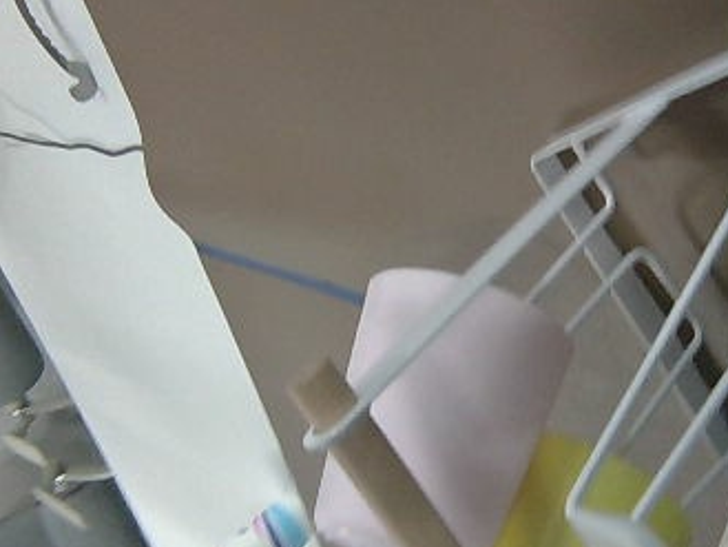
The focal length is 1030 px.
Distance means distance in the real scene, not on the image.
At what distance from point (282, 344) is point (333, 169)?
183 mm

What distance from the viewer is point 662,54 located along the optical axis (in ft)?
1.103

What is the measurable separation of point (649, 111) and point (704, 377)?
0.444 ft

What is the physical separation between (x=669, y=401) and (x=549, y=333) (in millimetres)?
136

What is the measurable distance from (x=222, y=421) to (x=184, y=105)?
544mm

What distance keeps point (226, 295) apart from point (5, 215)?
0.587m

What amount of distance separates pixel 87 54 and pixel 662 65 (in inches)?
21.97

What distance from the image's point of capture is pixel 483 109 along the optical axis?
16.24 inches

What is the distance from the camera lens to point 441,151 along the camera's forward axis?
1.467ft

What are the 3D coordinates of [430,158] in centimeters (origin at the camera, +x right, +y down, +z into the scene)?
(2.9, -5.1, 45.4)

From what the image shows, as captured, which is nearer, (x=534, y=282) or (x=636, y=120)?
(x=636, y=120)

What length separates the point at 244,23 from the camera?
0.489 meters

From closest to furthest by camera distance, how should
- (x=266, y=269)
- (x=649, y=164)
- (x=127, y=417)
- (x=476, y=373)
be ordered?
1. (x=476, y=373)
2. (x=649, y=164)
3. (x=266, y=269)
4. (x=127, y=417)

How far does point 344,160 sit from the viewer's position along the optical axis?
50.0 centimetres

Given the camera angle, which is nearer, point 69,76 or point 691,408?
point 691,408

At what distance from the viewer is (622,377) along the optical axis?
1.483 ft

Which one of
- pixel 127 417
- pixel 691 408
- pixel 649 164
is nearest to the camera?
pixel 649 164

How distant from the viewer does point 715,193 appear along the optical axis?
35.6 centimetres

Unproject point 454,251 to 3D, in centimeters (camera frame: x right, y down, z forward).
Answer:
(4.3, -1.0, 48.3)

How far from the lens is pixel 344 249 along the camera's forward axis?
1.794 feet

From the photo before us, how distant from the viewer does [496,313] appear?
323 mm

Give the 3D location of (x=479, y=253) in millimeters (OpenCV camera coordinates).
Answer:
(53, -9, 471)
